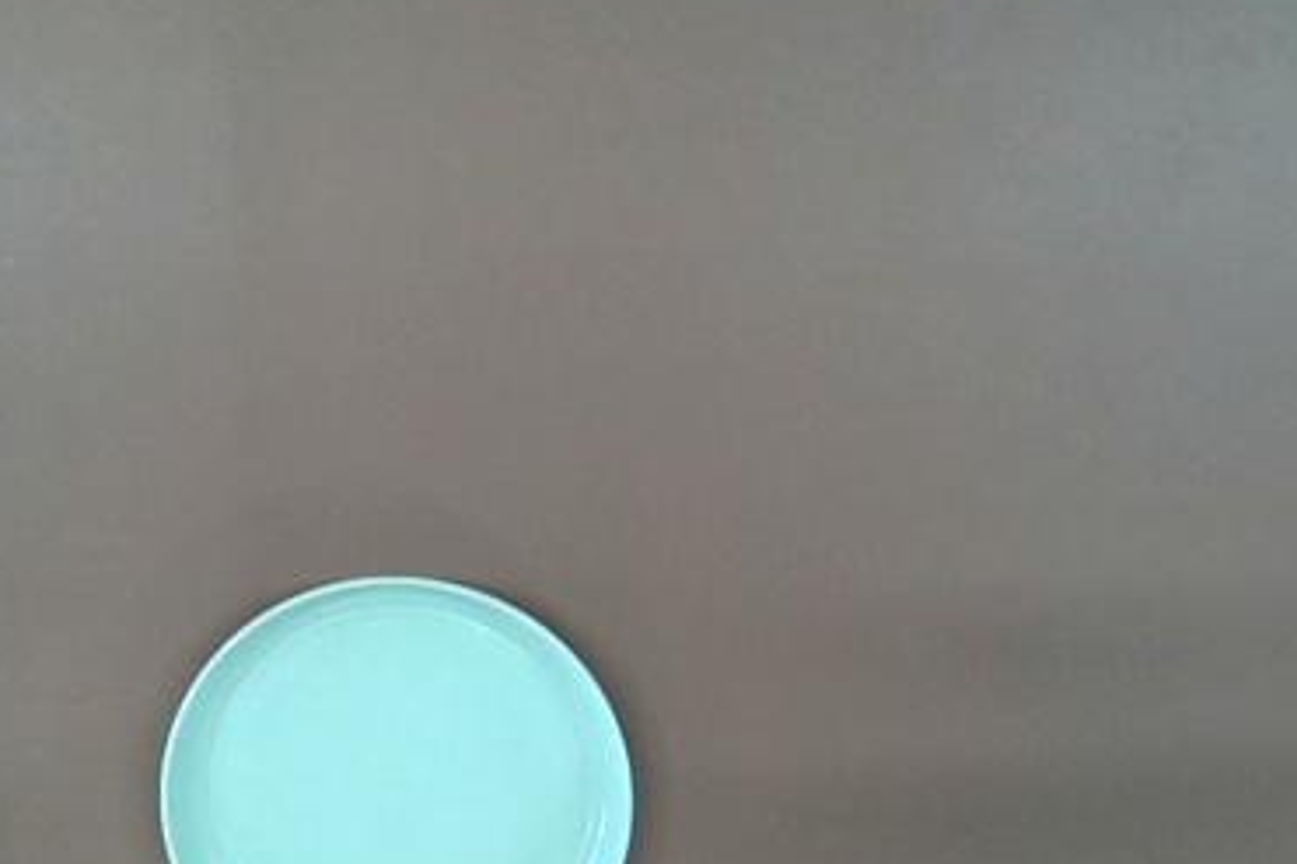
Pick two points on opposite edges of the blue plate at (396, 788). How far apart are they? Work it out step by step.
Actual size ≈ 19.7 cm
Opposite edges: (162, 801), (631, 801)
Size in pixels = 631 − 162 = 469 px
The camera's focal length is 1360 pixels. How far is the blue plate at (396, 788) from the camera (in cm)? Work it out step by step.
Depth = focal length × actual size ÷ size in pixels = 1360 × 19.7 ÷ 469 = 57.1 cm
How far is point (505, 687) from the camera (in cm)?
57.5
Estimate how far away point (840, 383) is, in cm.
55.6
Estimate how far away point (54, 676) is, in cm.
58.6
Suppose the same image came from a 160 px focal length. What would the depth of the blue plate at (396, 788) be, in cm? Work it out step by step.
Depth = focal length × actual size ÷ size in pixels = 160 × 19.7 ÷ 469 = 6.7 cm
